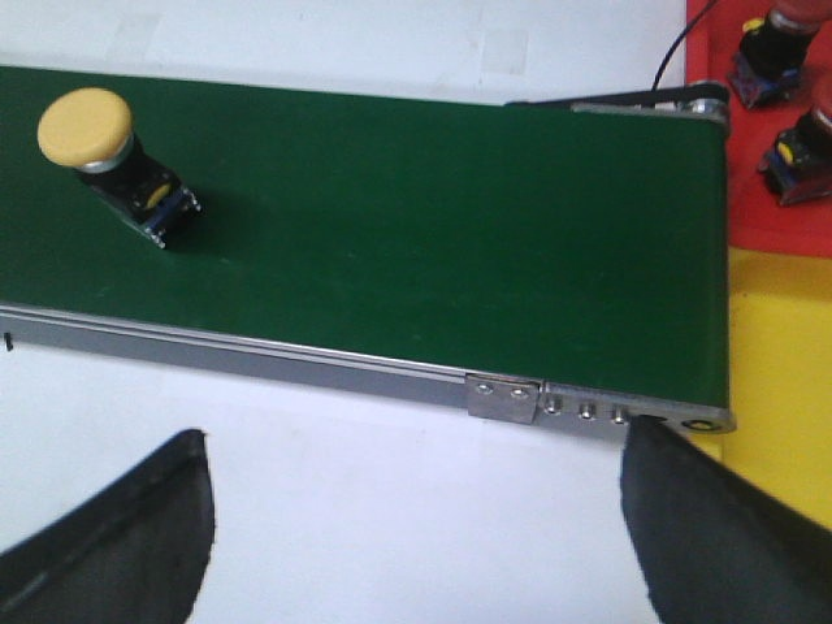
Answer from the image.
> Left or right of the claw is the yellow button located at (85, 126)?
Left.
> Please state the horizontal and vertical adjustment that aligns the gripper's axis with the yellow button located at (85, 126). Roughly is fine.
You'd move 13 cm left and 4 cm up.
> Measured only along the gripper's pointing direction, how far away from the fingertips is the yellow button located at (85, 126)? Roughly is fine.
Estimated 17 cm.
